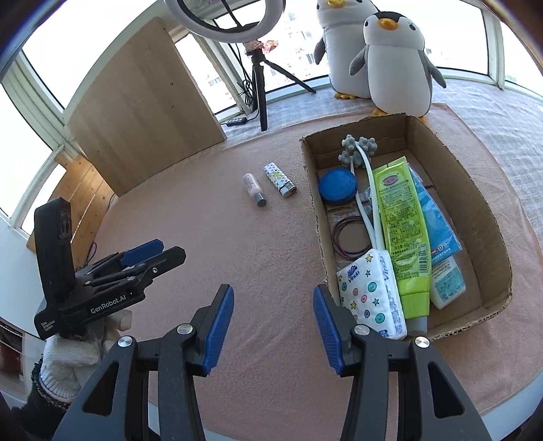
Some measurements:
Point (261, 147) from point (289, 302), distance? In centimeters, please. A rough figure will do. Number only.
31

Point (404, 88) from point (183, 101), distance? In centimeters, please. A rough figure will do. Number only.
48

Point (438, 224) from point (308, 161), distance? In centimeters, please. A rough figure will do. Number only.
17

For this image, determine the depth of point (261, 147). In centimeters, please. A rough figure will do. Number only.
40

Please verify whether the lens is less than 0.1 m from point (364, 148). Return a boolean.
false

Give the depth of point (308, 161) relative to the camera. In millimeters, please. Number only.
249

